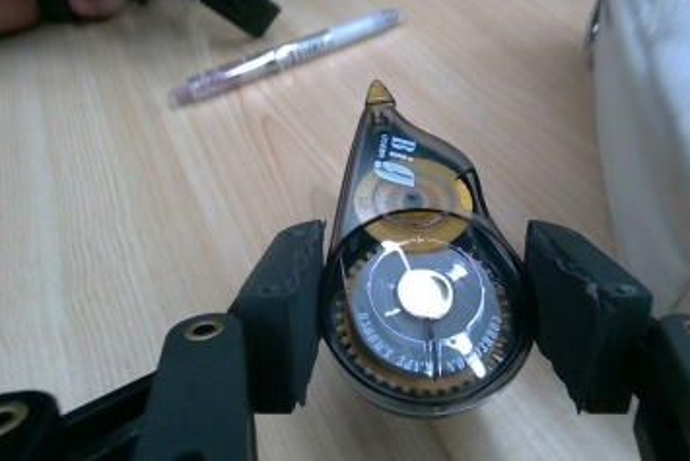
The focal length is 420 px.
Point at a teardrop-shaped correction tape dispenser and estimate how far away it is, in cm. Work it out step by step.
Location: (416, 277)
Endpoints: (333, 235), (525, 278)
Apparent size = sqrt((525 - 333)^2 + (278 - 235)^2) = 197 px
Actual size: about 4.4 cm
Distance from the camera = focal length * actual size / apparent size = 420 * 4.4 / 197 = 9.4 cm
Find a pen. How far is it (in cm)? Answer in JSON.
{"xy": [290, 55], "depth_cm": 23.6}
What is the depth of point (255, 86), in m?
0.23
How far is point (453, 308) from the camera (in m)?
0.09
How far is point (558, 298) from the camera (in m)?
0.08
